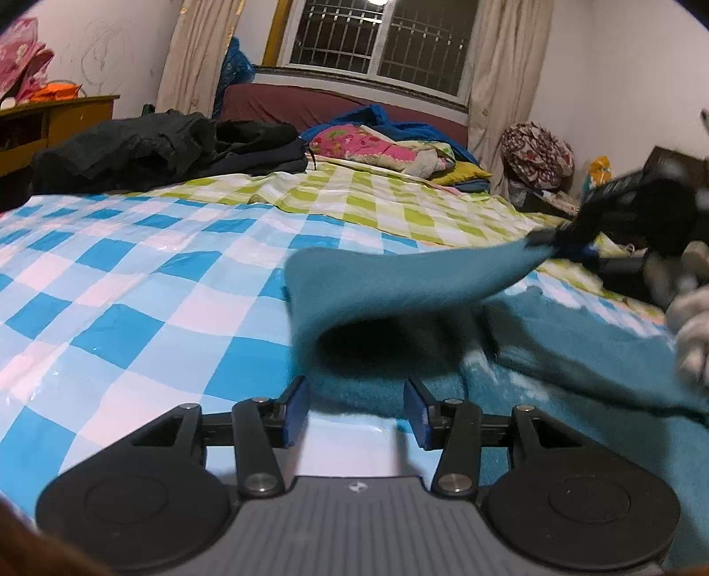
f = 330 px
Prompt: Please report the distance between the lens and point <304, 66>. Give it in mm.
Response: About 1763 millimeters.

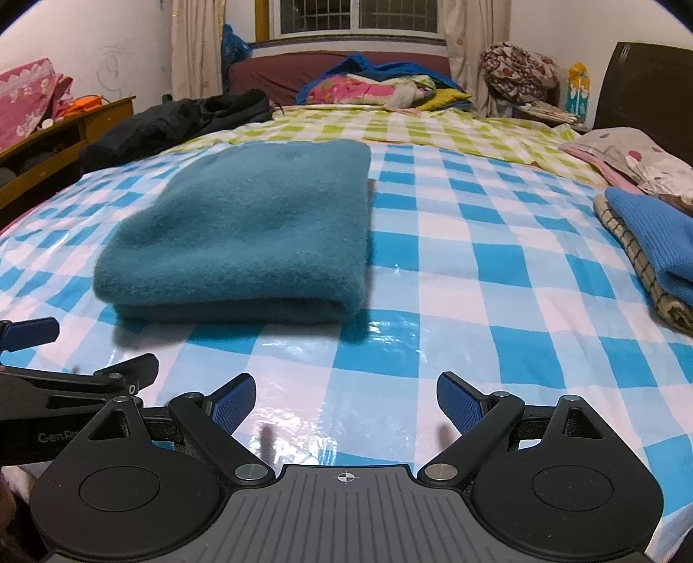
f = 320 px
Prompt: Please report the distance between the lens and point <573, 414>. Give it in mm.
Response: About 73 millimeters.

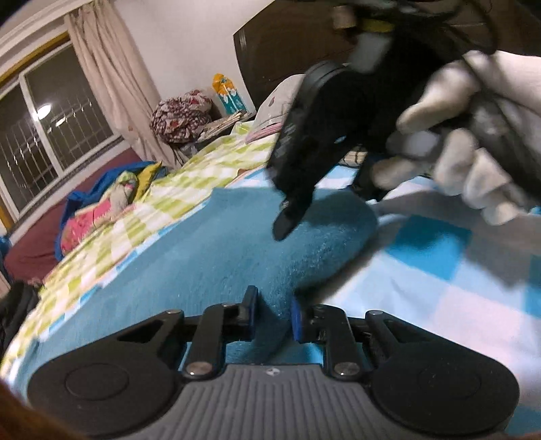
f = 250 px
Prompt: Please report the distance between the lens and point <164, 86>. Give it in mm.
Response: About 1849 millimeters.

